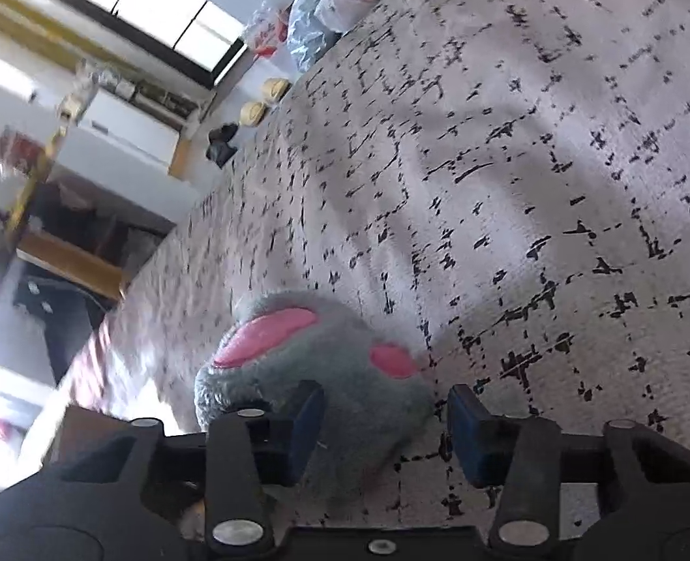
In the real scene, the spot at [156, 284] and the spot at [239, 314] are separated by 25.7 centimeters, point to point.
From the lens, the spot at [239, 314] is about 36.7 centimeters away.
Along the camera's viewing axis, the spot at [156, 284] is 57.2 centimeters out.
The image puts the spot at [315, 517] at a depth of 20.2 centimeters.
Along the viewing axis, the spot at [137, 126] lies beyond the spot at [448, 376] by 251.9 centimeters.
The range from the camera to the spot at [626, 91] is 16.0 centimeters.
